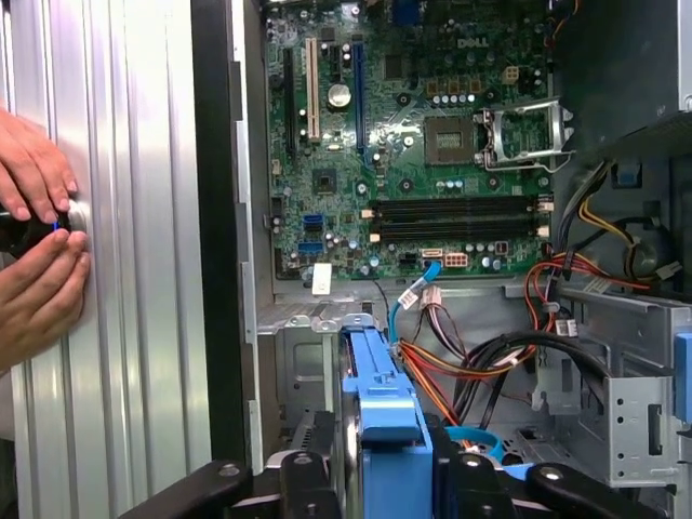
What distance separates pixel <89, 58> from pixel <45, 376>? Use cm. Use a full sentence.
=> The segment joining pixel <89, 58> and pixel <45, 376> has a length of 31.3 centimeters.
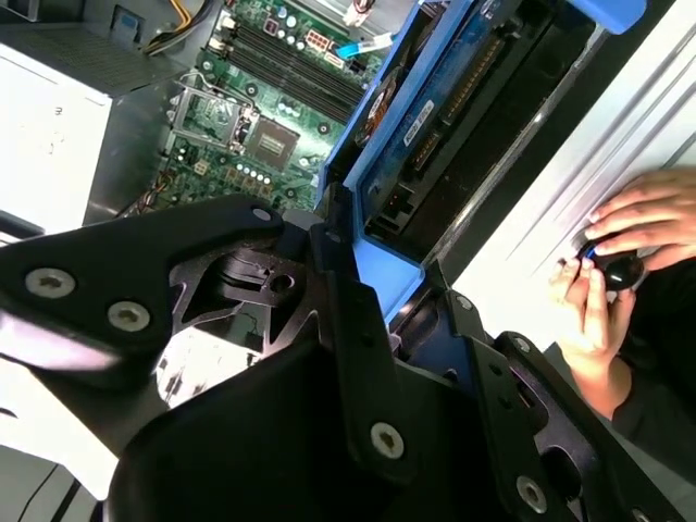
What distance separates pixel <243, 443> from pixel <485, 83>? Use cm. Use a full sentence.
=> The segment joining pixel <243, 443> and pixel <485, 83> has a length of 11.2 centimeters.
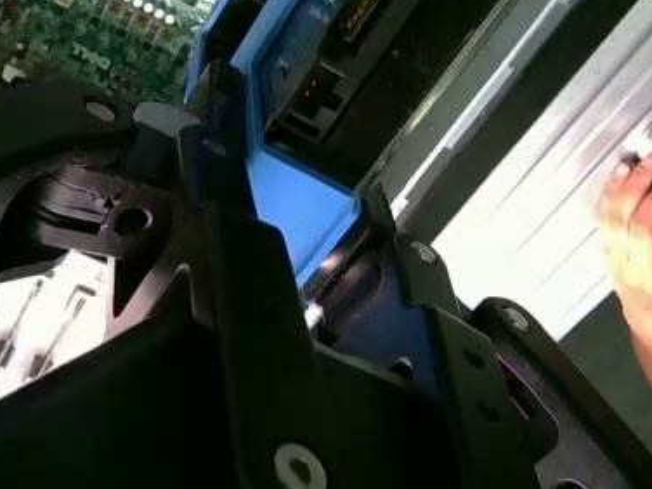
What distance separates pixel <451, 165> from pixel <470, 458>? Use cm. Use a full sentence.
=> The segment joining pixel <451, 165> and pixel <470, 458> has a length of 24.3 centimeters.
